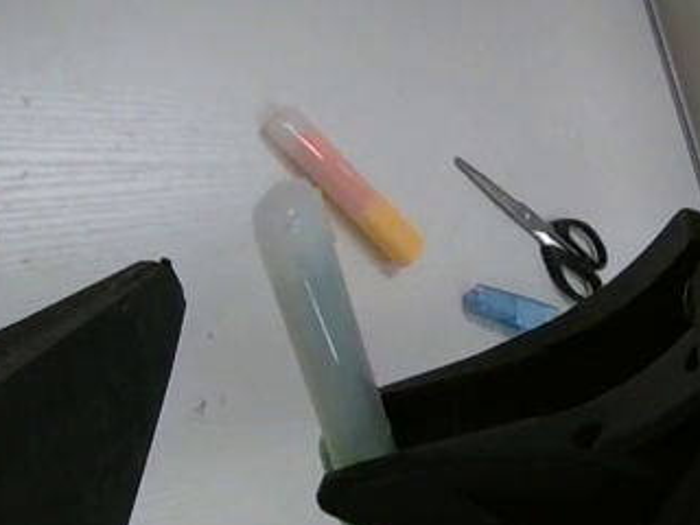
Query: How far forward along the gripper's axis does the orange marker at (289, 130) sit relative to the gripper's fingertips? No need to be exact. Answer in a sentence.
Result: Along the gripper's pointing direction, the orange marker at (289, 130) lies ahead of the fingertips by 25 cm.
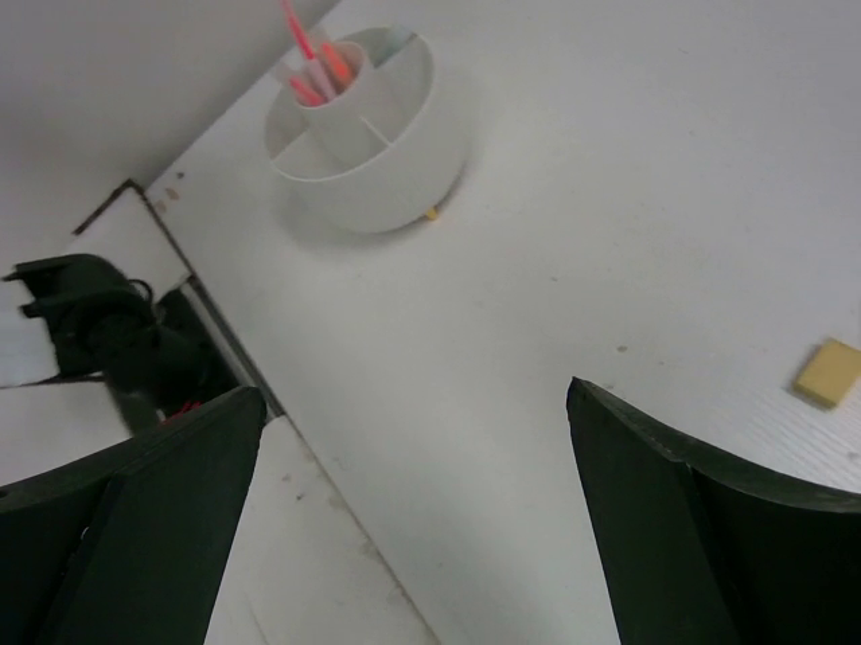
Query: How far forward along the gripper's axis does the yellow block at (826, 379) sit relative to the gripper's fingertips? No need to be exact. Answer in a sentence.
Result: Along the gripper's pointing direction, the yellow block at (826, 379) lies ahead of the fingertips by 8 cm.
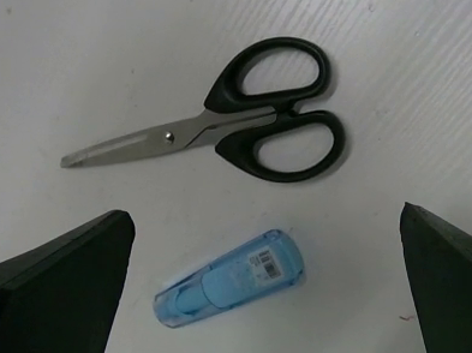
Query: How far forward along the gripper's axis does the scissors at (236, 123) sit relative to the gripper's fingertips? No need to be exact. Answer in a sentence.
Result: Along the gripper's pointing direction, the scissors at (236, 123) lie ahead of the fingertips by 7 cm.
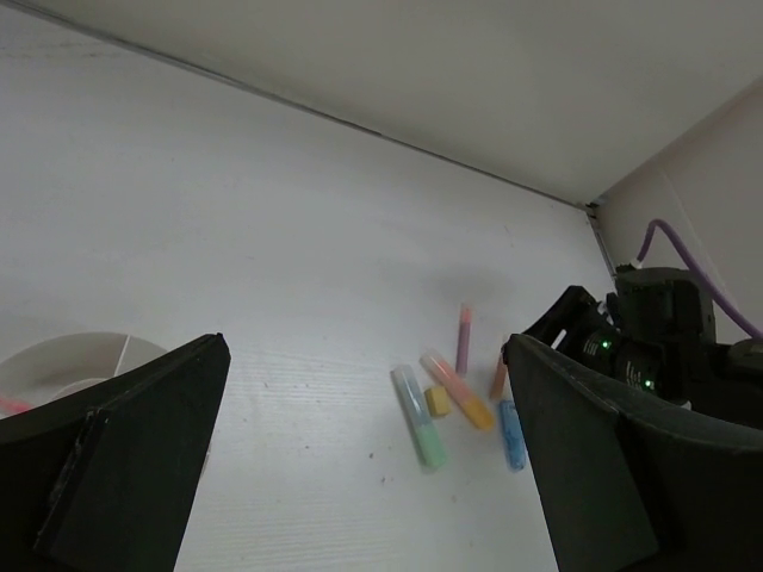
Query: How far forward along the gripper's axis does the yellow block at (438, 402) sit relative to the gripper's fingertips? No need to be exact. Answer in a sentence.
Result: Along the gripper's pointing direction, the yellow block at (438, 402) lies ahead of the fingertips by 16 cm.
